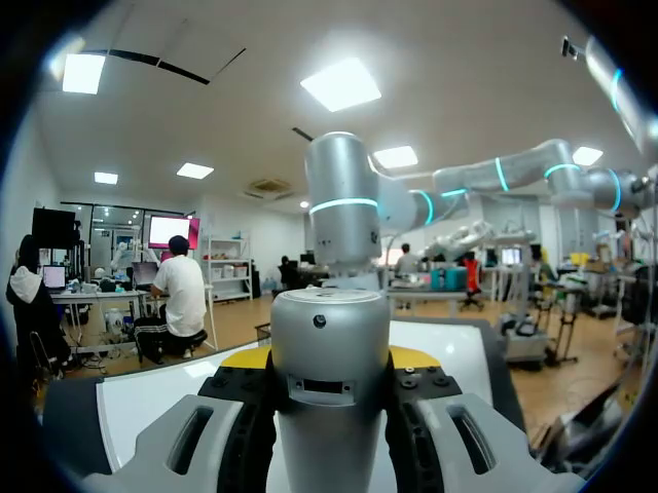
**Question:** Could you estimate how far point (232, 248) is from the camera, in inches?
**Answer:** Around 193.9 inches.

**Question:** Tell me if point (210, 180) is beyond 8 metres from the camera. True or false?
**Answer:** False.

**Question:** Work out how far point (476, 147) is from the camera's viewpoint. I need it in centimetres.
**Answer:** Around 250.9 centimetres.

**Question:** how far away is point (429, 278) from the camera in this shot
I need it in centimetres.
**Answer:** Around 180.8 centimetres.

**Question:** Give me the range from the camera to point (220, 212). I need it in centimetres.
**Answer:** Around 467.9 centimetres.

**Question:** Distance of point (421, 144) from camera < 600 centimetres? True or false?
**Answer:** True.

